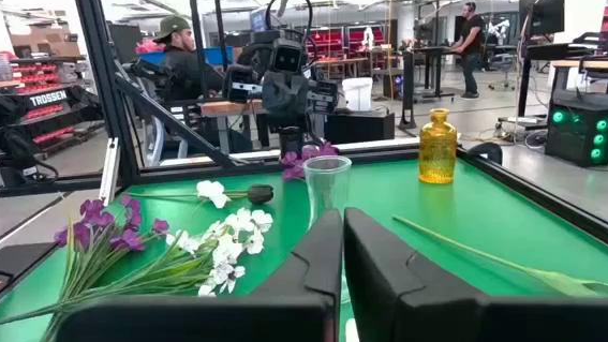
Give the depth of the spot at pixel (266,204) relative to the camera. Answer in cm. Format: JSON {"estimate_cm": 60.6}
What's the z-distance of the spot at pixel (214,340) from the camera, in cm? Format: JSON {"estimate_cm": 3.6}
Tell me if the spot at pixel (91,176) is farther away than the spot at pixel (554,134). Format: JSON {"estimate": false}
Compared with the spot at pixel (113,120), is the spot at pixel (383,219) closer to the camera? Format: JSON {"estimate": true}
Give me the depth of the spot at pixel (466,183). Answer in cm. Format: JSON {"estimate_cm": 62.6}
I want to know how far the spot at pixel (554,134) is from the spot at pixel (266,204). Answer in cm. Format: JSON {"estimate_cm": 357.6}
